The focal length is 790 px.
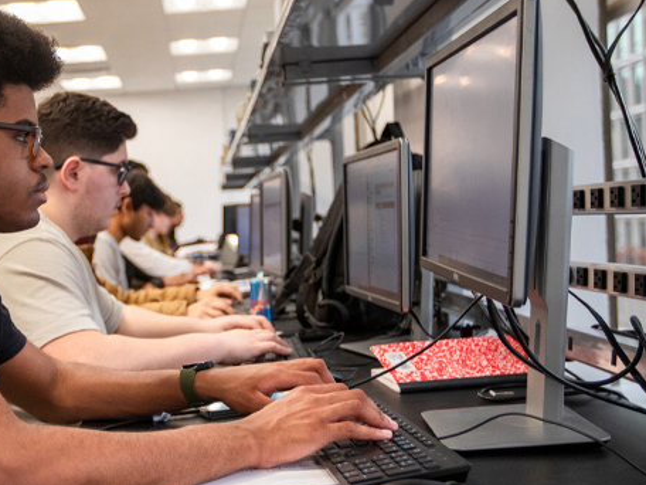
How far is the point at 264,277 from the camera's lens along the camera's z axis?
10.6 feet

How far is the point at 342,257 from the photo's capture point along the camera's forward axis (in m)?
2.04

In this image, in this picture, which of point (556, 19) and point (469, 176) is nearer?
point (469, 176)

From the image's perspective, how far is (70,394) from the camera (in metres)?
1.24

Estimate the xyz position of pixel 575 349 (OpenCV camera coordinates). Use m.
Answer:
(0.40, 0.17, 1.33)

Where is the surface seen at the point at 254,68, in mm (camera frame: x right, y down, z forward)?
(-787, -1933, 8756)

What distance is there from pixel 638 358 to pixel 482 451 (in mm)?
236

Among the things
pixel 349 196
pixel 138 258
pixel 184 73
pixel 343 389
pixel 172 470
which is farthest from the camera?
pixel 184 73

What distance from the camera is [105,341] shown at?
1529 mm

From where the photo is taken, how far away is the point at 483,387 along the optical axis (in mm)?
1256

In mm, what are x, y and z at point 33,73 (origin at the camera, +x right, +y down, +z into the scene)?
(-397, -231, 1045)

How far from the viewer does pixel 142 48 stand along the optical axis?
24.2 feet

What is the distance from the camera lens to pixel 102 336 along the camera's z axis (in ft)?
5.08

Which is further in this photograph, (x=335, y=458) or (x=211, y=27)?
(x=211, y=27)

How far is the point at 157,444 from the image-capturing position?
2.62 ft

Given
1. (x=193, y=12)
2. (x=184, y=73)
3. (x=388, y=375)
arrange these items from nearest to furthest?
(x=388, y=375) → (x=193, y=12) → (x=184, y=73)

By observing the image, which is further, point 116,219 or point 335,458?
point 116,219

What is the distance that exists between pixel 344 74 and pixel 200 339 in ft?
3.45

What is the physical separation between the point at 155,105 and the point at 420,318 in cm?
905

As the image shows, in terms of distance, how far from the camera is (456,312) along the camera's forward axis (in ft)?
6.34

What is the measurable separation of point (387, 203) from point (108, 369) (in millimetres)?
617

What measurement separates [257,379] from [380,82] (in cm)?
149

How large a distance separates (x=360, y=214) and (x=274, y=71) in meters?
0.77
